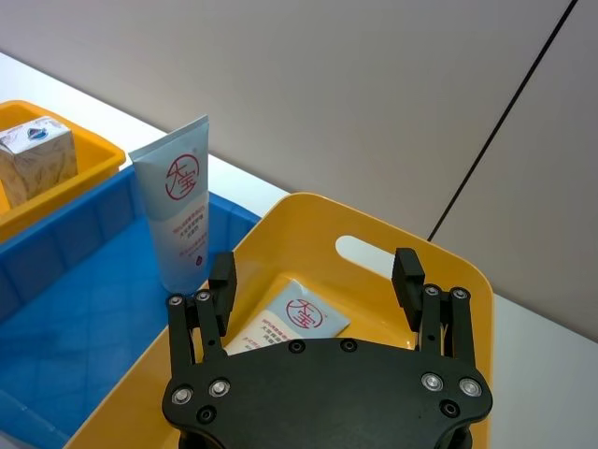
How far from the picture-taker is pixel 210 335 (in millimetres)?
140

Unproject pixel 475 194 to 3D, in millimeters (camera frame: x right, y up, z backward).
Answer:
(194, 33, -408)

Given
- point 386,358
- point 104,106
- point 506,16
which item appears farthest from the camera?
point 104,106

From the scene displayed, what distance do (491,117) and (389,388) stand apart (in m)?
0.33

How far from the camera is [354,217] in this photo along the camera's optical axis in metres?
0.32

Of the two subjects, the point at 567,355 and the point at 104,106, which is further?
the point at 104,106

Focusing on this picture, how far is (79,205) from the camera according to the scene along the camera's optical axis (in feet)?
1.16

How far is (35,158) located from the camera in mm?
346

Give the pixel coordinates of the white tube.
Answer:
(294, 323)

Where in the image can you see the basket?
(467, 282)

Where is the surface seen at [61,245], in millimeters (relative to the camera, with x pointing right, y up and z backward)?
(-230, -21, -350)

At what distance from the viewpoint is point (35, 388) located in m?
0.30

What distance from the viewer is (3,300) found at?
31.9cm

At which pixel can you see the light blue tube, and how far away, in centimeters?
(182, 215), 30.1 centimeters

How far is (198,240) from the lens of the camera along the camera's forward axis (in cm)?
33.7

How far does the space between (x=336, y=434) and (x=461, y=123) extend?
0.35 metres

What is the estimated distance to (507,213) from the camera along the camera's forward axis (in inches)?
15.76

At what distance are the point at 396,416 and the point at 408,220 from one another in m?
0.39

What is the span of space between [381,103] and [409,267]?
28.0cm

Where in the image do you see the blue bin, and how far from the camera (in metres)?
[56, 282], 0.364 metres

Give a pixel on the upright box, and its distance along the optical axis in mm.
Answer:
(36, 154), 345 mm

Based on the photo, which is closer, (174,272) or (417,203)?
(174,272)
